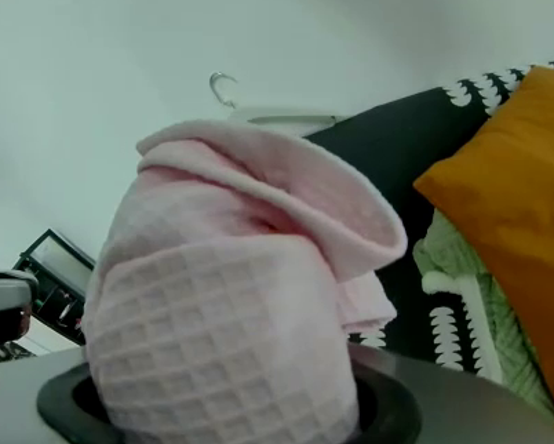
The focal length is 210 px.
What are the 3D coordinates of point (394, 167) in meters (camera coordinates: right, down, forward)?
(0.237, -0.107, 0.402)

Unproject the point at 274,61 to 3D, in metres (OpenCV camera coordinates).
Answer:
(0.010, -0.325, 0.371)

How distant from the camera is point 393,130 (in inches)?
14.91

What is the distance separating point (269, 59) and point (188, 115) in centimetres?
24.4

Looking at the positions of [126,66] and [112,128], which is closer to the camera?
[126,66]

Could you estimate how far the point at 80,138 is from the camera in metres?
0.544

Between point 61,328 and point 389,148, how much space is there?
7.014ft

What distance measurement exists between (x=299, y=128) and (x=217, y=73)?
225 mm

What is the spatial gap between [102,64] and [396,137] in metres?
0.755

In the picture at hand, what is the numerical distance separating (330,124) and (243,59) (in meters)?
0.229

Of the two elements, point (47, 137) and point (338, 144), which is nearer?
point (338, 144)

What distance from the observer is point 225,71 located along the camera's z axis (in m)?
0.394

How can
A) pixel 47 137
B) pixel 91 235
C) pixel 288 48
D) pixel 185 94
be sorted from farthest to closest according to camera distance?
pixel 91 235 > pixel 47 137 > pixel 185 94 > pixel 288 48

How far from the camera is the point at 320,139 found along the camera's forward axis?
44.3 centimetres

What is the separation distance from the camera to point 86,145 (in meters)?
0.563

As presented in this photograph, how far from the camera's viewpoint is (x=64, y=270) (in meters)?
0.948

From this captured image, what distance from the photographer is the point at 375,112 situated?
39.2 centimetres

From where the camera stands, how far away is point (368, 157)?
415 mm

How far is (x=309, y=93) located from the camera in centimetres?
40.5

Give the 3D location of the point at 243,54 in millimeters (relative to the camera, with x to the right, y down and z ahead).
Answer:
(-53, -350, 367)

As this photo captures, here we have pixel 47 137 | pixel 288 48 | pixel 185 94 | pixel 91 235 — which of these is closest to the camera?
pixel 288 48

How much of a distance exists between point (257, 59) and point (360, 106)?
0.756 ft

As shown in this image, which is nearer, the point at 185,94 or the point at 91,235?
the point at 185,94
